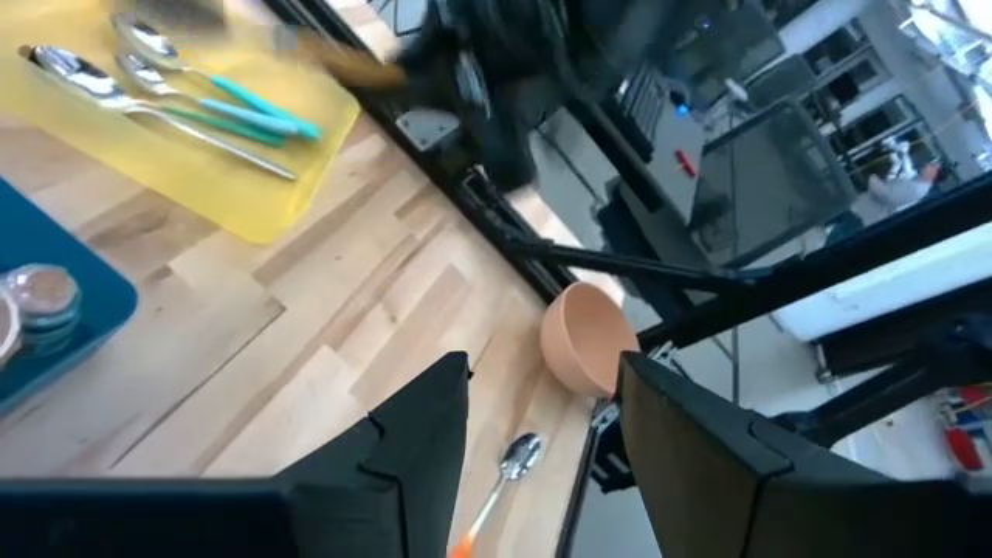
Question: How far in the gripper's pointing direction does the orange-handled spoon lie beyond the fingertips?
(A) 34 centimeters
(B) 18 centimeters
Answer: (A)

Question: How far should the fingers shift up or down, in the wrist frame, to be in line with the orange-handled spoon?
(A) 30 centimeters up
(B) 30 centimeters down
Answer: (B)

